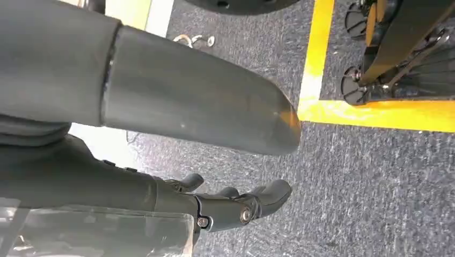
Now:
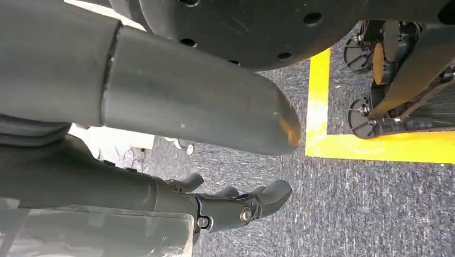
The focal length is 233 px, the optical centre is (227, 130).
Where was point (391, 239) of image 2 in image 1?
[365, 197]
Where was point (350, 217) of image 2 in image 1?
[331, 177]
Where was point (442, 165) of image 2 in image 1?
[420, 132]
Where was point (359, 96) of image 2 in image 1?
[354, 63]
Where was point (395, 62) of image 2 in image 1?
[385, 23]
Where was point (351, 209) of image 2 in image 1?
[333, 170]
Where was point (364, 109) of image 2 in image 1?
[356, 75]
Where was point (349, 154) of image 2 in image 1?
[337, 119]
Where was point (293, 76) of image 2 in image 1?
[293, 40]
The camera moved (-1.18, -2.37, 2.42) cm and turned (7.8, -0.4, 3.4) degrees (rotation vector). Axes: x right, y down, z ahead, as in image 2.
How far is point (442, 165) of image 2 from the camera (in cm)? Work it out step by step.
Match in image 1: (420, 132)
Lens distortion: small
Without the rotation = (420, 132) rotated by (-7.8, 0.4, -3.4) degrees = (425, 152)
Shift in x = 425 − 442 = -17 px
Pixels from centre = 425 − 227 = 198 px
Depth = (focal length × move right − pixels from centre × move ahead) / shift = (233 × (-1.18) − 198 × 2.42) / (-17) = (-274.94 − 479.16) / (-17) = -754.1 / (-17) = 44.4 cm
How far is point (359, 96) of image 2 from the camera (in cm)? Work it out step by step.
Match in image 1: (354, 63)
Lens distortion: small
Without the rotation = (354, 63) rotated by (-7.8, 0.4, -3.4) degrees = (349, 89)
Shift in x = 349 − 359 = -10 px
Pixels from centre = 349 − 227 = 122 px
Depth = (focal length × move right − pixels from centre × move ahead) / shift = (233 × (-1.18) − 122 × 2.42) / (-10) = (-274.94 − 295.24) / (-10) = -570.18 / (-10) = 57.0 cm
